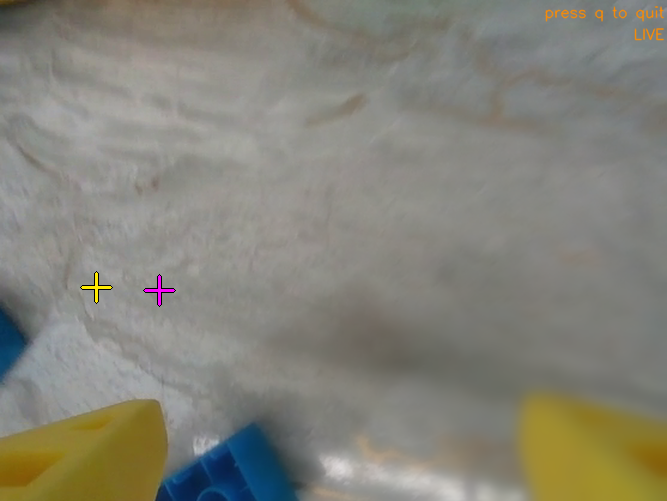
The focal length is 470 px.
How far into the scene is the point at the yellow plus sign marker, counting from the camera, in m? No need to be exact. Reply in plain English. I'd say 0.19 meters.
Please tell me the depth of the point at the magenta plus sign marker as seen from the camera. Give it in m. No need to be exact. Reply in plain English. Approximately 0.18 meters.
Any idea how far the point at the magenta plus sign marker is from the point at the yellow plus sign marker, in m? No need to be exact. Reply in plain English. I'd say 0.03 meters.
